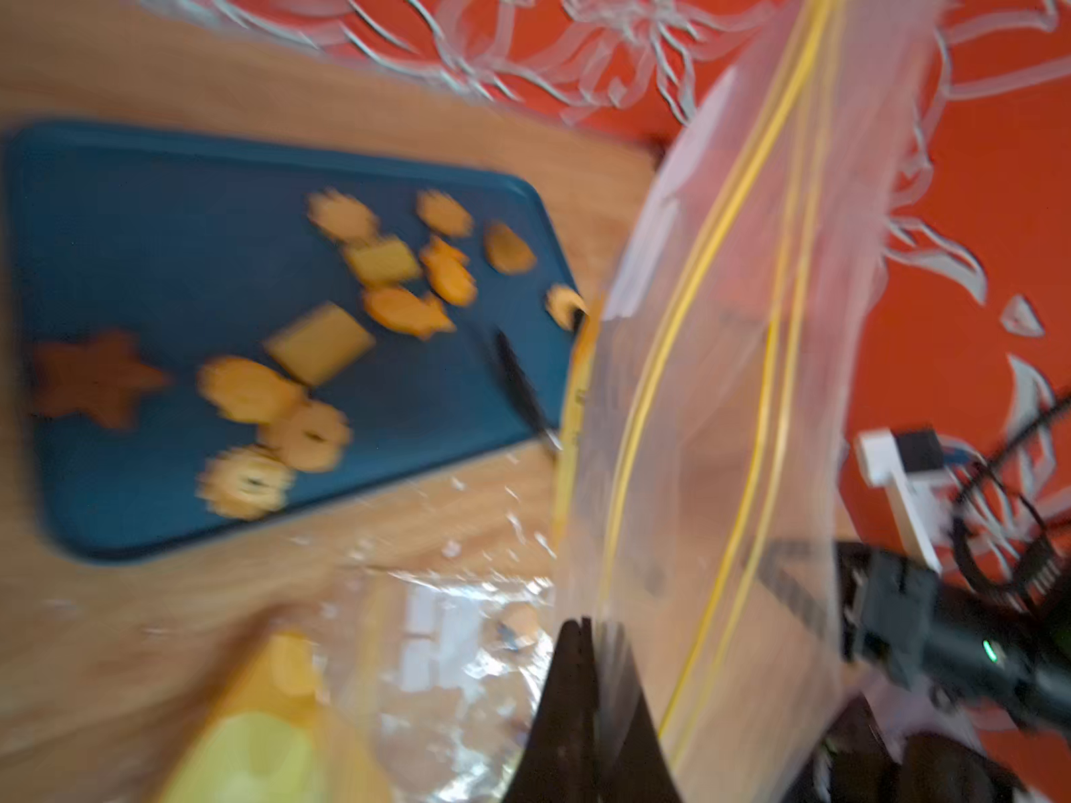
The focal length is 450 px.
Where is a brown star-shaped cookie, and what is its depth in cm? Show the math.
Position in the image: (92, 377)
Edges: (102, 332), (102, 425)
Apparent span = 425 - 332 = 93 px
Physical span ≈ 5.3 cm
Depth = focal length × physical span / apparent span = 450 × 5.3 / 93 = 25.6 cm
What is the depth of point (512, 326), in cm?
42.0
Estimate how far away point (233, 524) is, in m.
0.262
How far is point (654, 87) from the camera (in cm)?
63.6
